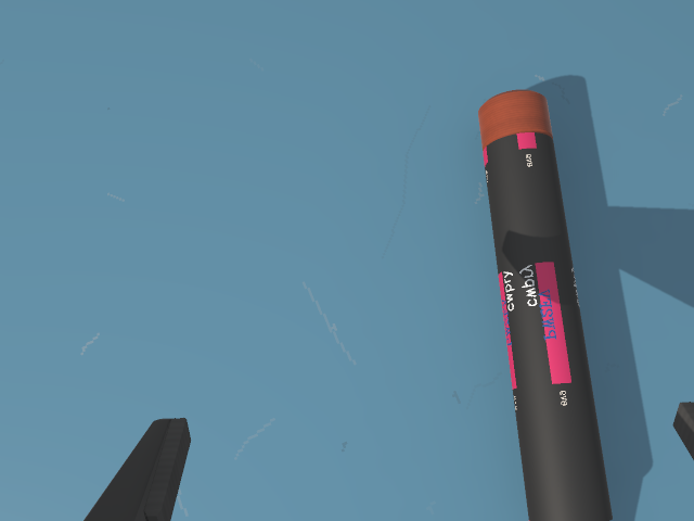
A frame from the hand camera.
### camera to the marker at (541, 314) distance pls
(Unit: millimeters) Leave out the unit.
139

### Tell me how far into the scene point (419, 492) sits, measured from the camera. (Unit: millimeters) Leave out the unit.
145

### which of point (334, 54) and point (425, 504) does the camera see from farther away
point (334, 54)

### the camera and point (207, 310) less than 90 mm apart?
no

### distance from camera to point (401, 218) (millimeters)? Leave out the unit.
162

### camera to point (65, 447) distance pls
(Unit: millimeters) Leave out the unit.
150

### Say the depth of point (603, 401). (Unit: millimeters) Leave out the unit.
149

